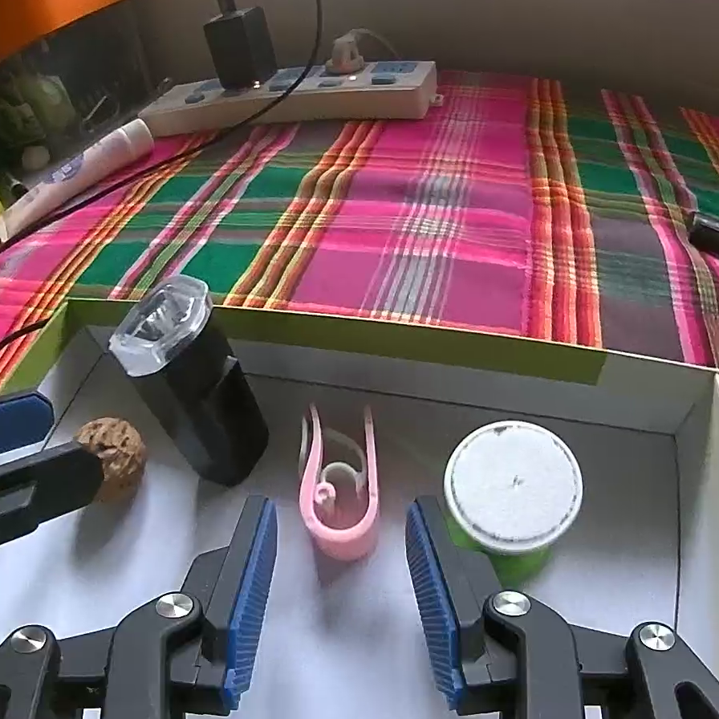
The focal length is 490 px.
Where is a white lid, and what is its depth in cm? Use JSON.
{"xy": [512, 483], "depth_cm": 11.1}
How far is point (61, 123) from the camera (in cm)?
40.4
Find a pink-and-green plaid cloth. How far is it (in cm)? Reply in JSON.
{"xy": [459, 225], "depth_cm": 22.5}
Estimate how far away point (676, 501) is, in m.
0.126
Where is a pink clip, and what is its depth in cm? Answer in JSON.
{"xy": [340, 491], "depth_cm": 13.7}
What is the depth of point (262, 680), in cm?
11.9
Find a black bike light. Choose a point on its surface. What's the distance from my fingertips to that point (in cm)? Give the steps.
Where the fingertips would meet: pixel (339, 523), depth ≈ 12.9 cm
Black bike light: pixel (196, 387), depth ≈ 12.3 cm
Forward = object depth − fingertip depth = 12.3 − 12.9 = -0.6 cm
Right of the fingertips ≈ -3.7 cm
Down from the fingertips ≈ -3.7 cm
Distance = √(forward² + right² + down²) = √((-0.6)² + (-3.7)² + (-3.7)²) = 5.3 cm
